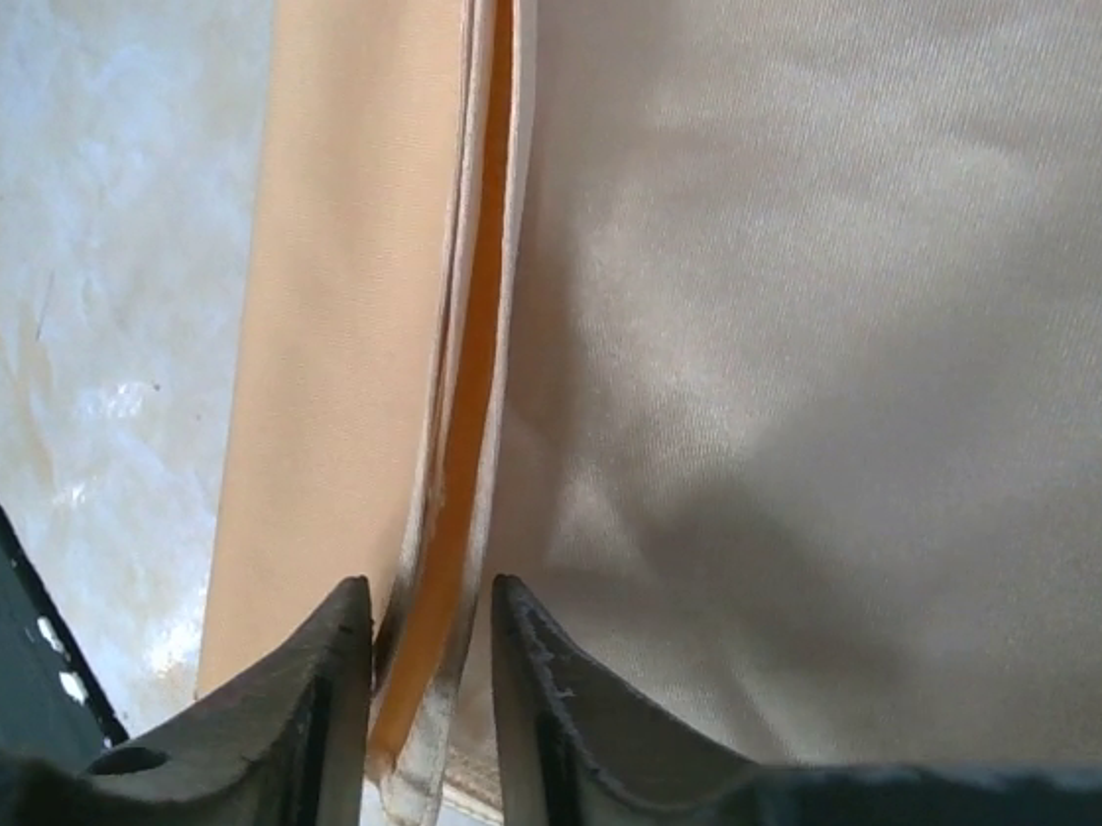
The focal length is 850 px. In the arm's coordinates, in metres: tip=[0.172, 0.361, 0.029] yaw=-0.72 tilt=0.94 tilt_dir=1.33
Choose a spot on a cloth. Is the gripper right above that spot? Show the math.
Cloth: pixel (892, 496)
Where the gripper would land: (432, 595)
Gap right in the picture: about 0.071 m
Gap up in the picture: about 0.019 m
Picture right, in the arm's axes = (cos(yaw), sin(yaw)) = (cos(-0.72), sin(-0.72)) = (0.752, -0.659)
Picture up, in the arm's axes = (-sin(yaw), cos(yaw)) = (0.659, 0.752)
Move = gap right * picture right + gap up * picture up = 0.071 * (0.752, -0.659) + 0.019 * (0.659, 0.752) = (0.066, -0.033) m
Goal = tip + move = (0.172, 0.361) + (0.066, -0.033) = (0.238, 0.328) m
Distance to move = sqrt(0.066^2 + (-0.033)^2) = 0.074 m
Lined up (within 0.02 m)? 0.074 >= 0.02, so no
